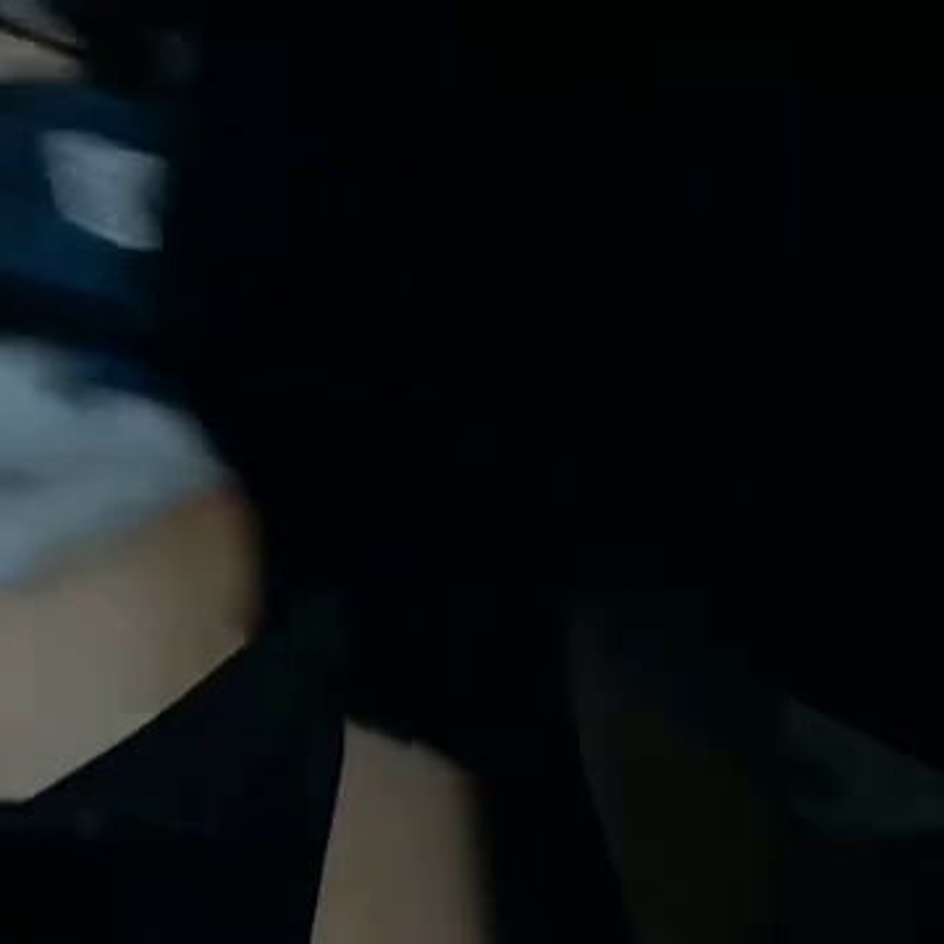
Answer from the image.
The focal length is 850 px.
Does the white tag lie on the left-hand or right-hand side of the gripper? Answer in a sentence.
Relative to my fingers, the white tag is on my left.
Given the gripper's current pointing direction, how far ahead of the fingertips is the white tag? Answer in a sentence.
The approach depth from the fingertips to the white tag is about 12.3 inches.
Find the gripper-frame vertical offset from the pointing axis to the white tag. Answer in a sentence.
The end-effector-frame vertical offset from the gripper line to the white tag comes out to 1.9 inches up.
